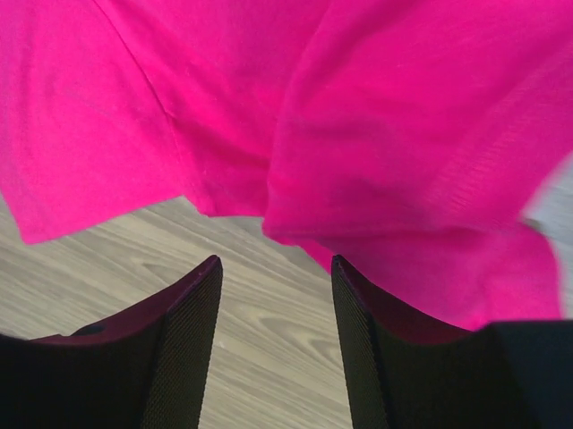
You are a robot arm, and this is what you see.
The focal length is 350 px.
The cloth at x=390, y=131: how far in front of the fingers, along the direction the hand points? (Unit: metres) Reply in plain English.
The cloth is 0.028 metres ahead.
Where does the cloth sit laterally compared with the fingertips? (Unit: metres) Reply in plain English.
Should be 0.045 metres to the right.
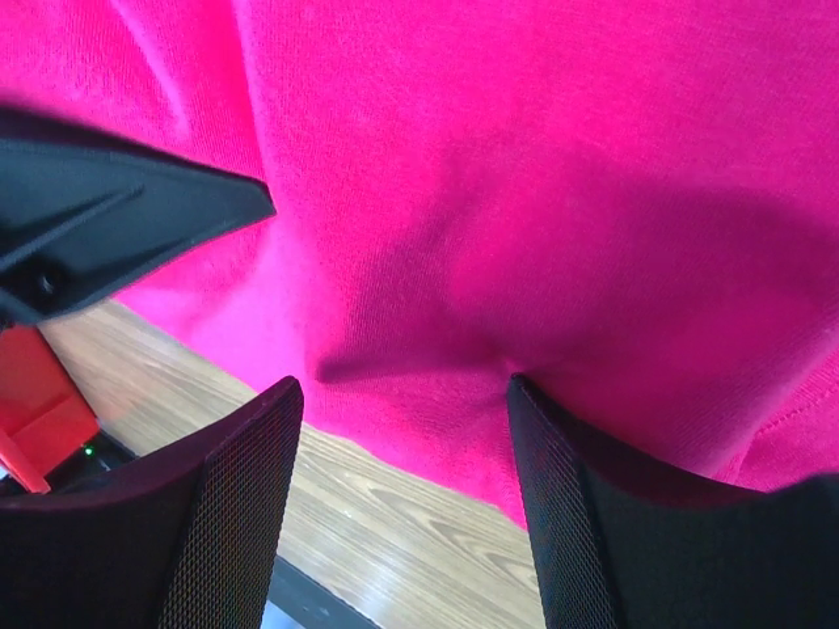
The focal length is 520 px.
Where does the cloth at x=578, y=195 sit laterally compared with the fingertips? (Unit: metres) Reply in plain English.
Should be 0.038 metres to the right.
